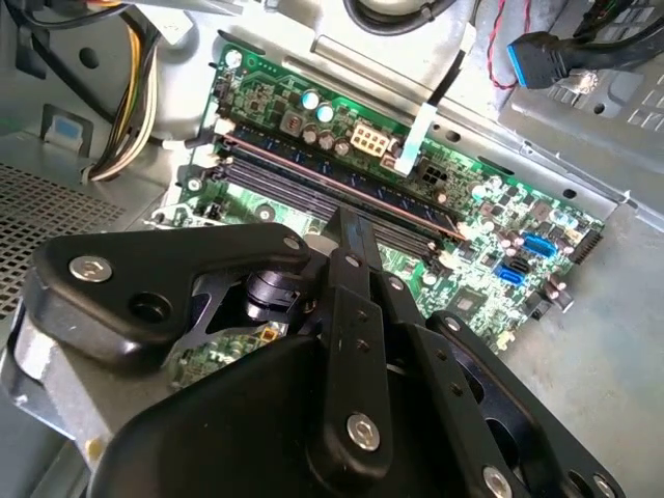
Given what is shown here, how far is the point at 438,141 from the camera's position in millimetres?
231

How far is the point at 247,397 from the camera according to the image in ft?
0.22

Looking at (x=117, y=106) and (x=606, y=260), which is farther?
(x=606, y=260)

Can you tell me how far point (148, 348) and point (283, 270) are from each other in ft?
0.16

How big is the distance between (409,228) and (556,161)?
90 mm

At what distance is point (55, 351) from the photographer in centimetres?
6.5

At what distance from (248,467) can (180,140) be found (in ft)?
0.67

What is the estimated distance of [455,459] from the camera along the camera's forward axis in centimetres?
6.6

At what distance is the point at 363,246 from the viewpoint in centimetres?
14.3

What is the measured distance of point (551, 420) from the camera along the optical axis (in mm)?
93

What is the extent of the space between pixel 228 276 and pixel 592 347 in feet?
0.76

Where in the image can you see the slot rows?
[332, 191]

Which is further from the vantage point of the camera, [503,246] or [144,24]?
[503,246]

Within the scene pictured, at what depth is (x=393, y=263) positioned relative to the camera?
264 millimetres

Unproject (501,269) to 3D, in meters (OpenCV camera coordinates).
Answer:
(0.109, 0.013, 0.260)

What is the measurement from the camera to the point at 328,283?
10.7cm

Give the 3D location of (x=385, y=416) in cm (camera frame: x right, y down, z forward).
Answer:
(0.9, 2.8, 6.7)
